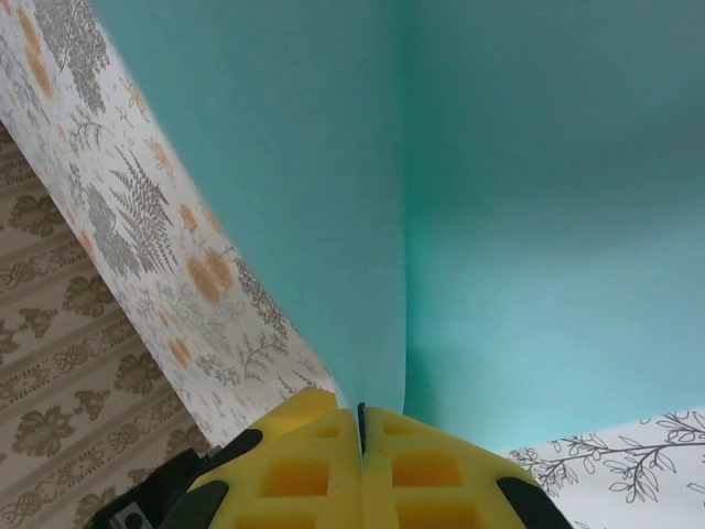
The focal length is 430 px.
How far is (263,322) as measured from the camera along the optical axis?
282 mm

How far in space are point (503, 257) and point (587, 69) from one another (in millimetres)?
54

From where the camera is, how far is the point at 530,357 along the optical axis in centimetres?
13.8

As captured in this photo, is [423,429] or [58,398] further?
[58,398]

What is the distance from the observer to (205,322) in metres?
0.369

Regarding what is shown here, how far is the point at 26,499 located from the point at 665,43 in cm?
75.7

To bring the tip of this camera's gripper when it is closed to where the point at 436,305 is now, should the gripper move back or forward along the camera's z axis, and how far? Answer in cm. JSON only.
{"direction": "forward", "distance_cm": 6.0}

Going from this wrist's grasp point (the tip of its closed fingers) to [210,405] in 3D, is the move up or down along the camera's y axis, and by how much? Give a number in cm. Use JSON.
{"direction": "down", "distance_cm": 13.0}

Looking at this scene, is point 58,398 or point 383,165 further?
point 58,398

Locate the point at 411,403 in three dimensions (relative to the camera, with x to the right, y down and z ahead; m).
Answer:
(0.023, 0.058, 0.177)

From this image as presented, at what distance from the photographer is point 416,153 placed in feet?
0.449

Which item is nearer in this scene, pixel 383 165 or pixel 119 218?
pixel 383 165

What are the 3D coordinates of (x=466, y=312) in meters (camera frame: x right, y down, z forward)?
(0.038, 0.016, 0.146)

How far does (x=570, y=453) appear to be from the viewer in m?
0.150

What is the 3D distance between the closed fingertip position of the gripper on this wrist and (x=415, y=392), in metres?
0.086

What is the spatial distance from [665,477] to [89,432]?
689 millimetres

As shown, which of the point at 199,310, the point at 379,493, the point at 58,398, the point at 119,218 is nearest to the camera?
the point at 379,493

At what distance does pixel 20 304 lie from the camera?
1.940 ft

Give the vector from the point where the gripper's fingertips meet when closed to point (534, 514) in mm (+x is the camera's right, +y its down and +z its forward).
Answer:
(21, -4, -39)

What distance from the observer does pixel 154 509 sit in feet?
0.514

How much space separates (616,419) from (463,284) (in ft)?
0.201

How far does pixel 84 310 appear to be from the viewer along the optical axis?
633 millimetres

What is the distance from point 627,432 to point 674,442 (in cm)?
1.2

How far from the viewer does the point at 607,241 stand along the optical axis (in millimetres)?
108

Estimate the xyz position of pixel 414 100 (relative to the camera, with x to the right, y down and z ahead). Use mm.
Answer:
(18, -49, 129)

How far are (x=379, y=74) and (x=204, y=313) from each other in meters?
0.286

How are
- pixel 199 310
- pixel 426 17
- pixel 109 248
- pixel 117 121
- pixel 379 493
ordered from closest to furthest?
pixel 379 493
pixel 426 17
pixel 117 121
pixel 199 310
pixel 109 248
